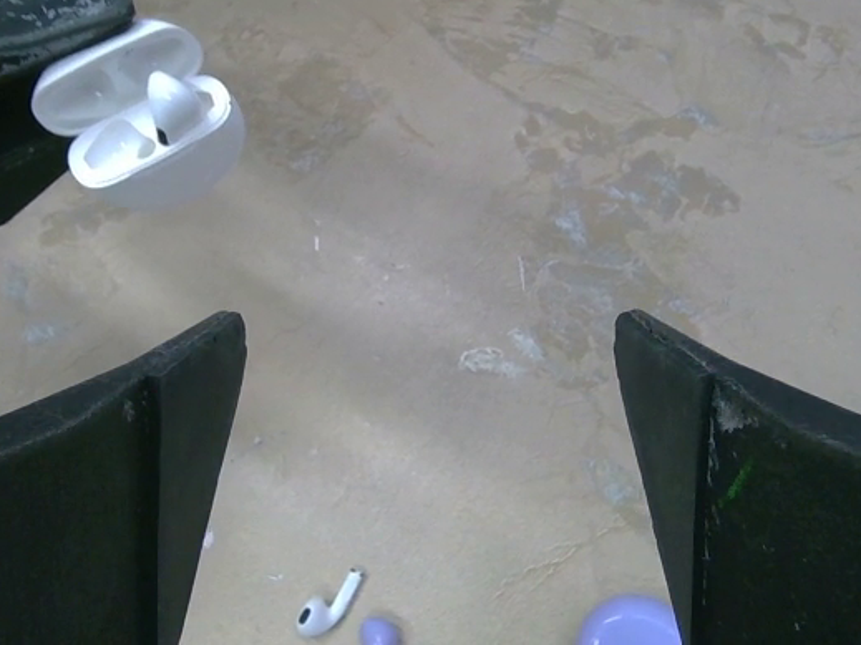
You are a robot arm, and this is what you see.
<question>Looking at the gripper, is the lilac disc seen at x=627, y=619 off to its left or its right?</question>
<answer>right</answer>
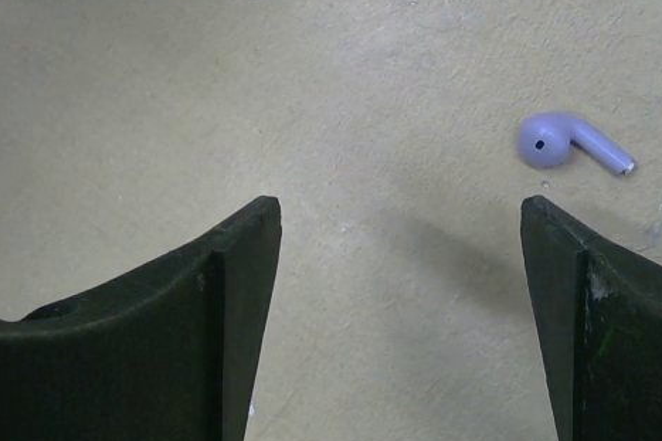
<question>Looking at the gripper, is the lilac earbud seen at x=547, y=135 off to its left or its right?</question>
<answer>right</answer>
